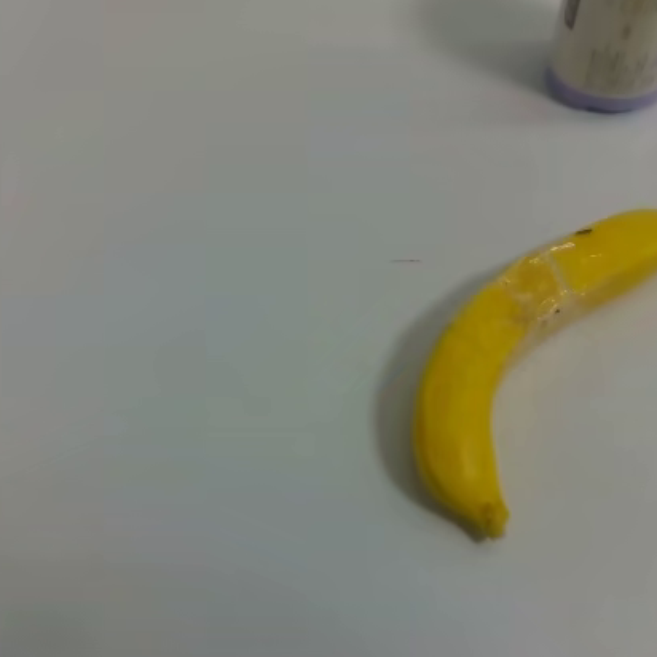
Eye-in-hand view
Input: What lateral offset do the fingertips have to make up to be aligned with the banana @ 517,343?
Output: 84 millimetres to the right
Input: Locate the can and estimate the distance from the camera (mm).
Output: 619,50, 458 millimetres
